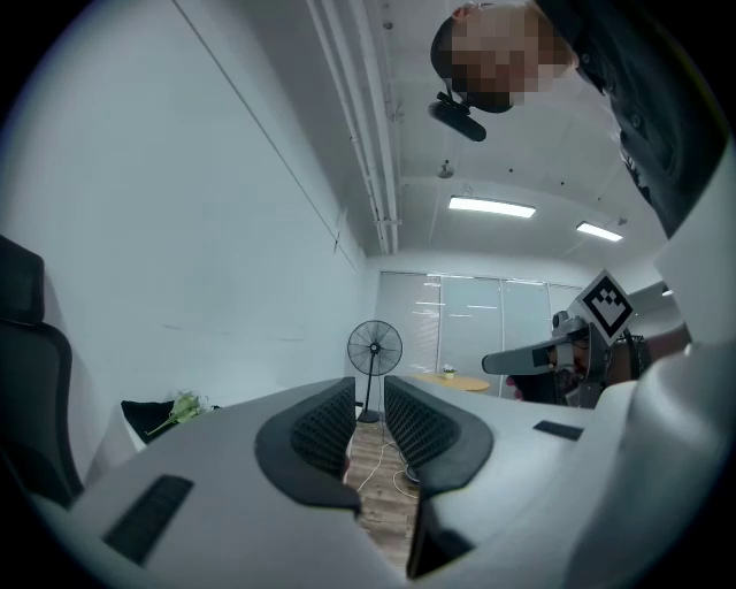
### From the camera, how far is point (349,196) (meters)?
2.16

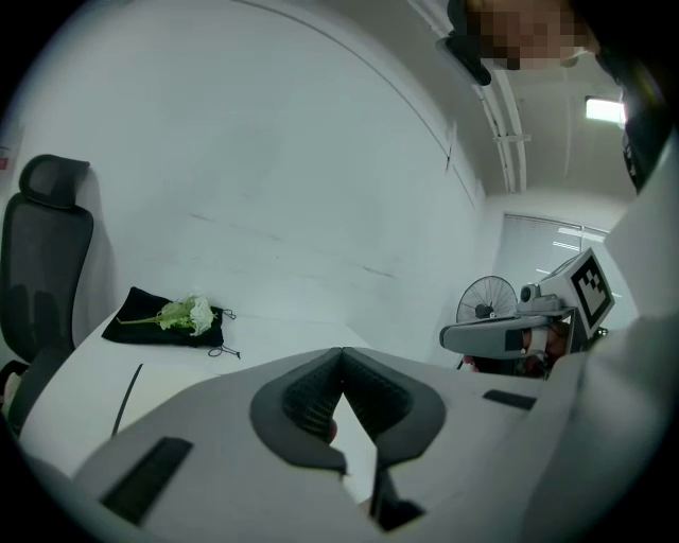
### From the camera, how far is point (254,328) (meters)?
0.50

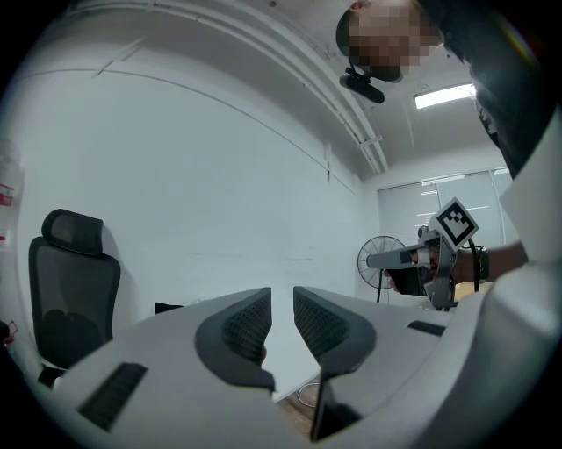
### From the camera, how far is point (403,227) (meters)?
1.76

